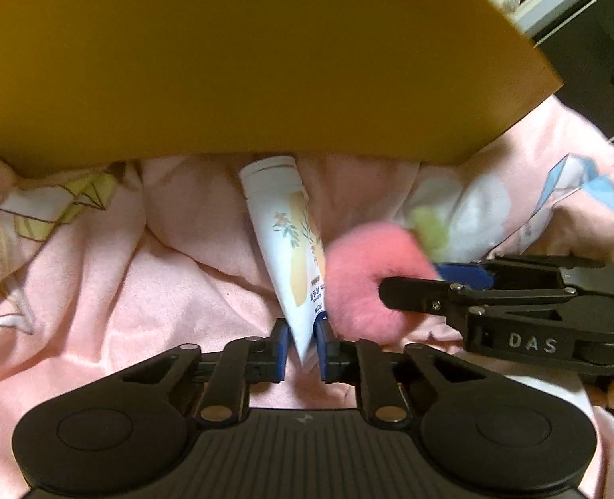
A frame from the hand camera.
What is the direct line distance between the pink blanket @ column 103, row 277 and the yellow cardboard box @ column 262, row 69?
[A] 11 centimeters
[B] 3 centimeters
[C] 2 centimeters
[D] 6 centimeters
A
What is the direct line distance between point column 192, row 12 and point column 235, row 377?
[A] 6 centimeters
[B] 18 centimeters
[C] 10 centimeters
C
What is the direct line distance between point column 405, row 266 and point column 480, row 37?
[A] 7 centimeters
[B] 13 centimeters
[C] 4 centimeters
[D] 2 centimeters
B
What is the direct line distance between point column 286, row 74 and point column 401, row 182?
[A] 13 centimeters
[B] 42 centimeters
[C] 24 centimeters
A
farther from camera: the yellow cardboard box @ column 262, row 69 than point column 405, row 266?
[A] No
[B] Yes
A
